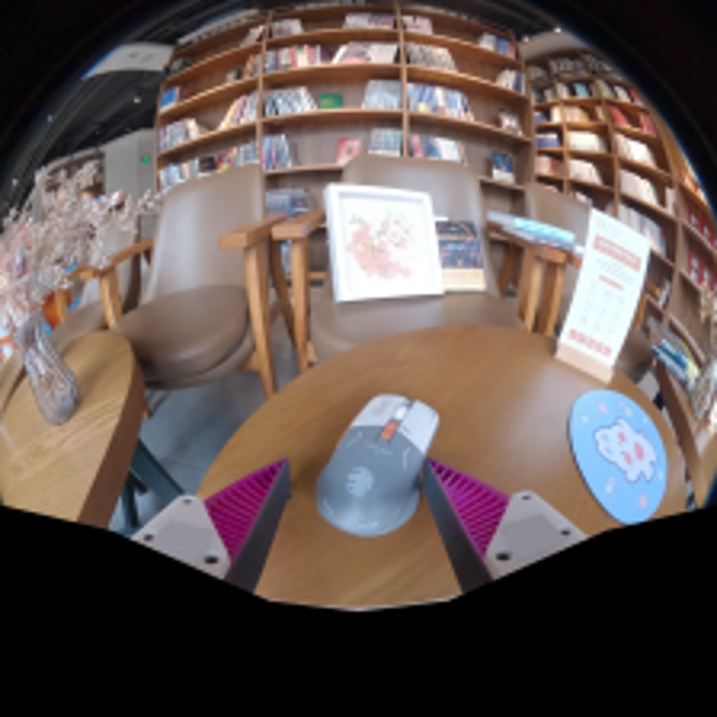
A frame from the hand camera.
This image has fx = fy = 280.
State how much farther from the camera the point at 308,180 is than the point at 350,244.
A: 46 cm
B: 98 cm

B

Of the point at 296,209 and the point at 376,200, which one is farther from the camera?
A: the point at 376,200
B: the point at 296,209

B

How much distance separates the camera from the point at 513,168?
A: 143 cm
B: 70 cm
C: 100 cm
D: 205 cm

A

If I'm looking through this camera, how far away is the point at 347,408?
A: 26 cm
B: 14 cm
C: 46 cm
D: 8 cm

A

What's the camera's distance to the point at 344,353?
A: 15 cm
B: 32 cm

B

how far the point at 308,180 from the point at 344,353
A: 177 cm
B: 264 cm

A

